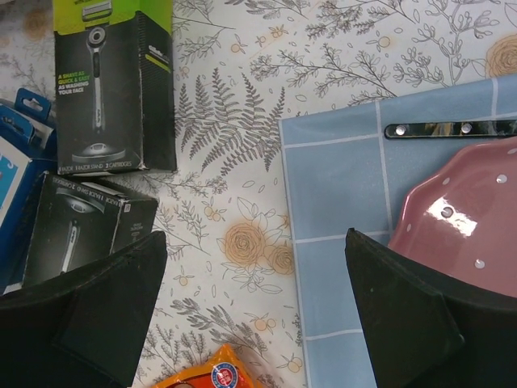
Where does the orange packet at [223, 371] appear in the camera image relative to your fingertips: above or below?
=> In the camera image, the orange packet at [223, 371] is below the fingertips.
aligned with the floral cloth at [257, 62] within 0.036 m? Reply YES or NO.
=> YES.
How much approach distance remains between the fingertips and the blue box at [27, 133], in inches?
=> 6.4 in from the fingertips.
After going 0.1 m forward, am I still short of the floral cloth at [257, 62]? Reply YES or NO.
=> YES.
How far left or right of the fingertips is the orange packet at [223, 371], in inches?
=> Close to 1.2 in to the left.
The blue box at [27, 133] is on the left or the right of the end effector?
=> The answer is left.
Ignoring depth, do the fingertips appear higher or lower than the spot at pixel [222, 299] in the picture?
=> The fingertips are higher in the picture.
